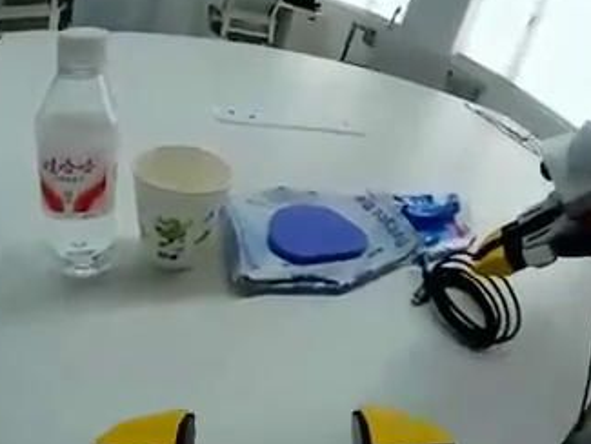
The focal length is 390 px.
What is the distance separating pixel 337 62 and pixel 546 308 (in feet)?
3.442

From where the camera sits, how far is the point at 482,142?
1.041m

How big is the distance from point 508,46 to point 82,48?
3.034 meters

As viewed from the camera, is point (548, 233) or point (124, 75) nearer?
point (548, 233)

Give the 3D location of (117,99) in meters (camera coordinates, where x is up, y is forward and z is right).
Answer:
(0.190, 0.517, -0.266)

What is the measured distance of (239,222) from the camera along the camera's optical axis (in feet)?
1.107

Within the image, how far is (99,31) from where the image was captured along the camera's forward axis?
7.01 inches

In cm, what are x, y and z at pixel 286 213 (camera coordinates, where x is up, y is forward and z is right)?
(0.8, 38.2, -0.9)

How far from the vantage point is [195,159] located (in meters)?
0.291

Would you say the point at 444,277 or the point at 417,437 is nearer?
the point at 417,437

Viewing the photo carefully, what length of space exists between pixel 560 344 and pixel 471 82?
2652 mm

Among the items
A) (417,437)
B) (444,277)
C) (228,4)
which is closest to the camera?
(417,437)

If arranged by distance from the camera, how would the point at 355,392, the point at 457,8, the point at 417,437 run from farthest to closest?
the point at 457,8
the point at 355,392
the point at 417,437

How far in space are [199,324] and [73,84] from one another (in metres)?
0.181

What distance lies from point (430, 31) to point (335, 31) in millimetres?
897

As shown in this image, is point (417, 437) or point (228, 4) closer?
point (417, 437)

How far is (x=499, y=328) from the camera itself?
13.90 inches

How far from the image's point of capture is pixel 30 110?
42.7 cm

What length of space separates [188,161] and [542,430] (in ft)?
1.304

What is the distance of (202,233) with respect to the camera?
281 mm

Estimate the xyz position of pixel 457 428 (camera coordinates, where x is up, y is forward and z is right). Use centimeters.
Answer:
(-15.9, 25.1, 13.0)

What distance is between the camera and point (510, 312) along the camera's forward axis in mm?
395

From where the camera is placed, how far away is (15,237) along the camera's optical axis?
0.852ft
